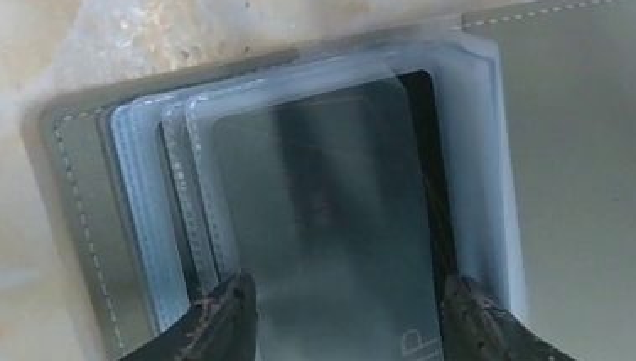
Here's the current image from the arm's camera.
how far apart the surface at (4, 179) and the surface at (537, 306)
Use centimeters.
11.6 cm

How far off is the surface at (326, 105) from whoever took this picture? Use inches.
6.1 in

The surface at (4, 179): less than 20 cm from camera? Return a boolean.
true

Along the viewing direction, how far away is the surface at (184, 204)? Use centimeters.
15.4 cm

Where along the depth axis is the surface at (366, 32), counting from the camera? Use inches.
7.0 in

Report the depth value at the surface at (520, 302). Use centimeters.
15.5 cm

